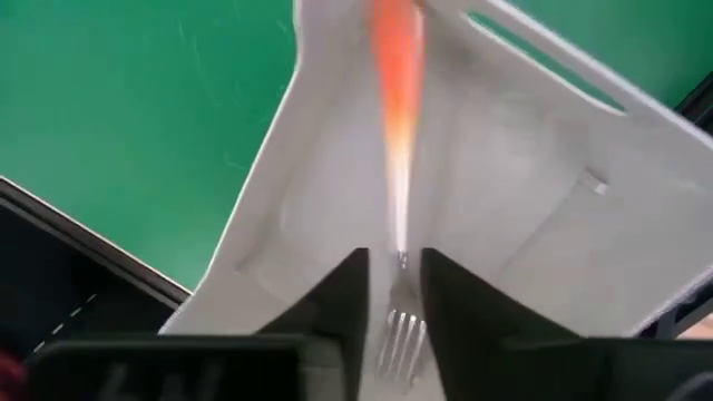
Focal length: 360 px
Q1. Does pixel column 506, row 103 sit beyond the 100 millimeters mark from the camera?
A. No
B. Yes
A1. B.

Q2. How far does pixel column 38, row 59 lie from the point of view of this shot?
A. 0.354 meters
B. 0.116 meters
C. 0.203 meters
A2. C.

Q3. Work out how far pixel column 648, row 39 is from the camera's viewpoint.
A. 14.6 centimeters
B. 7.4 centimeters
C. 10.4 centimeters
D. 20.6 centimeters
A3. A.

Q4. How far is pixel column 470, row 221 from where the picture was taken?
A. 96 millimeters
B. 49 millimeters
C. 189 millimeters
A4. C.

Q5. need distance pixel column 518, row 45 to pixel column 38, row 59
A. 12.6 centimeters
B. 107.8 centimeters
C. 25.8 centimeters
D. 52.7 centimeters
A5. C.

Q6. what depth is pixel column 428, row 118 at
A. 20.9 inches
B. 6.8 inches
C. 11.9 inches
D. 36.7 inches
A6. B.

